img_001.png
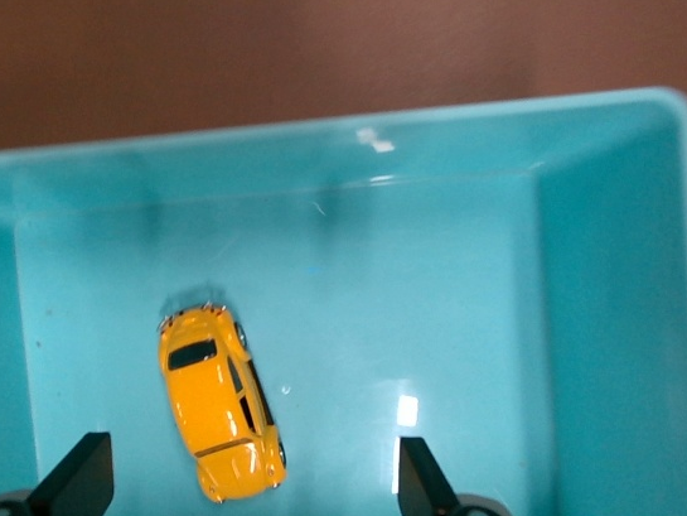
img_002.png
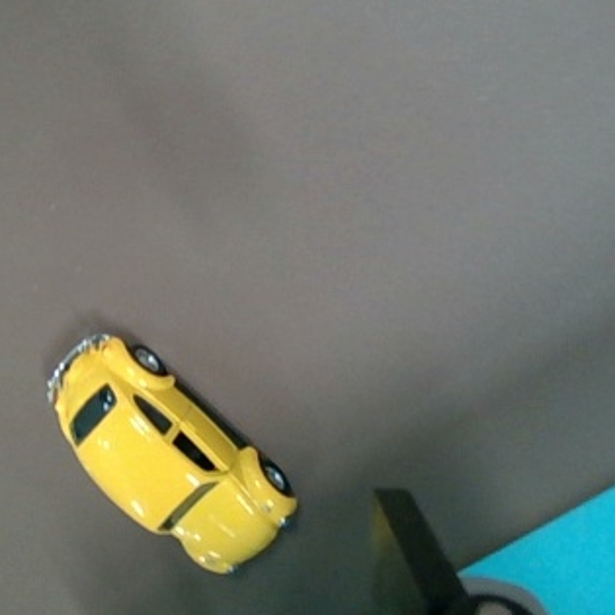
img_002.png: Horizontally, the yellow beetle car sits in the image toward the left.
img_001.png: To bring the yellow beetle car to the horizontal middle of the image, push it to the right.
